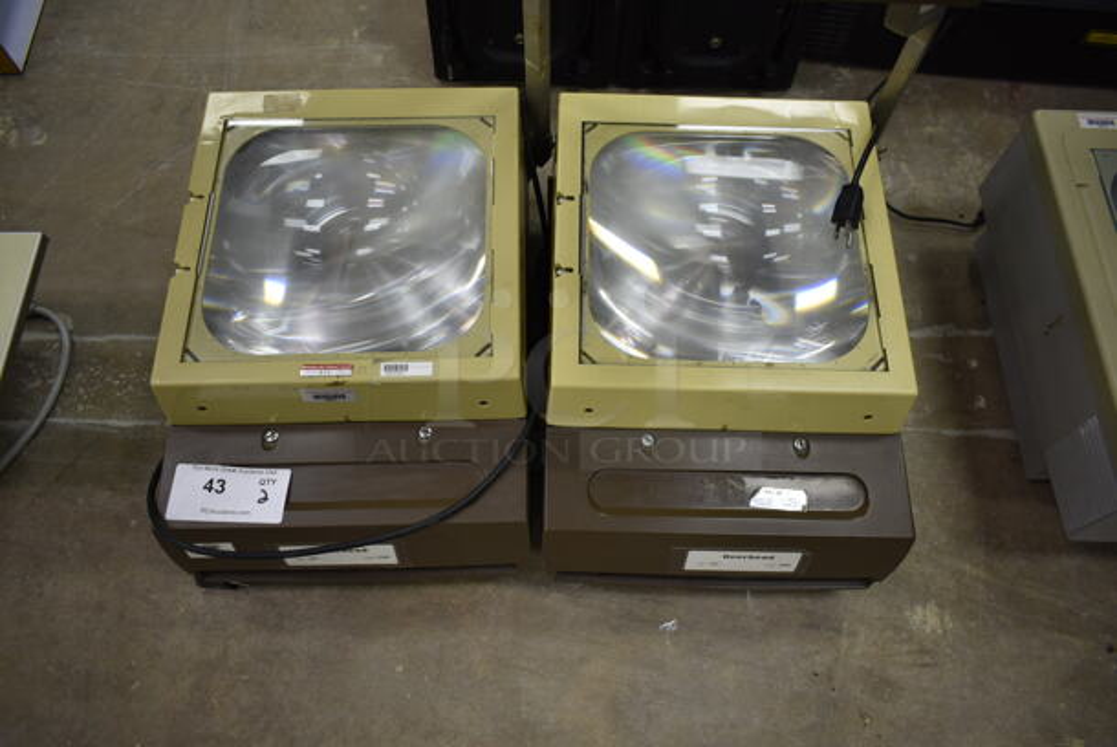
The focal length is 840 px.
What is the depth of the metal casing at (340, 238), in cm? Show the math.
Opposite edges: (173, 257), (524, 257)
Physical size ~ 35.8 cm
Apparent size = 524 - 173 = 351 px
Distance = focal length * physical size / apparent size = 840 * 35.8 / 351 = 85.7 cm
